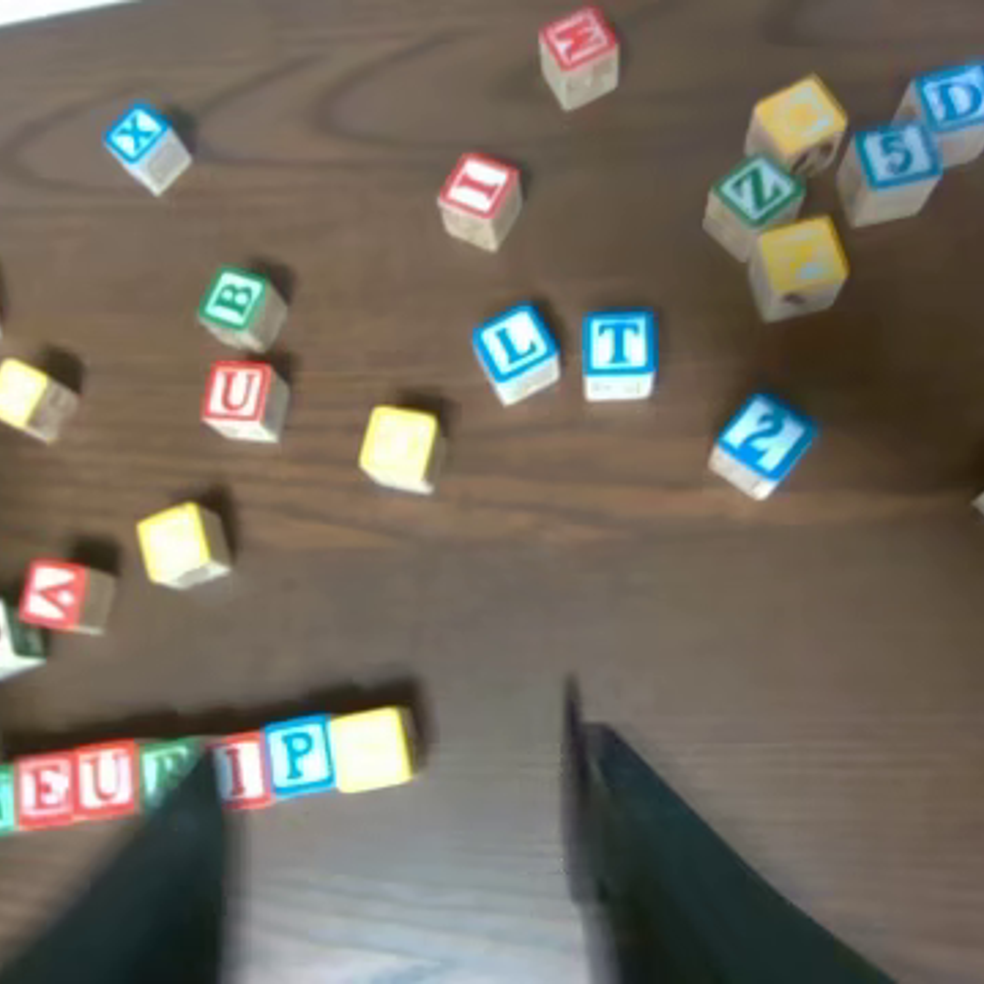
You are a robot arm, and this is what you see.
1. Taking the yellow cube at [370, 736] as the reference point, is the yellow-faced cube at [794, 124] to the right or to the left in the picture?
right
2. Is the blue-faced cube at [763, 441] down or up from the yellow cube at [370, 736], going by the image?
up
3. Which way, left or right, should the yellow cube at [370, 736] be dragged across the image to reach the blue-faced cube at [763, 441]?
right
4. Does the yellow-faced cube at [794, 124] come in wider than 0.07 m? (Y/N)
N
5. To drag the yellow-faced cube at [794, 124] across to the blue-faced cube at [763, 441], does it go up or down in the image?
down
